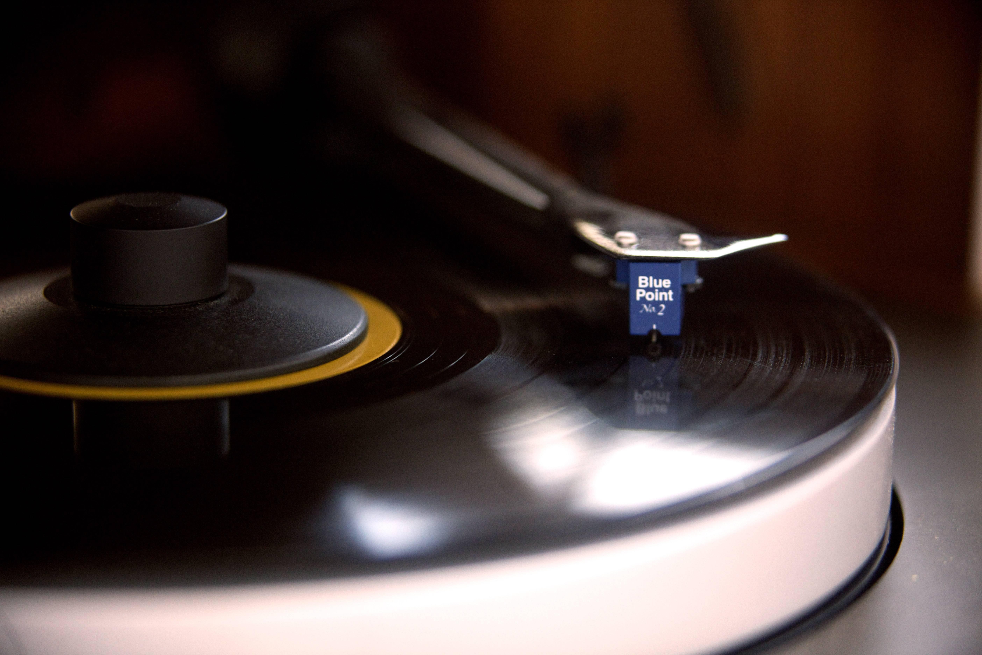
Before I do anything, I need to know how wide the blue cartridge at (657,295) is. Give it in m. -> around 0.015 m
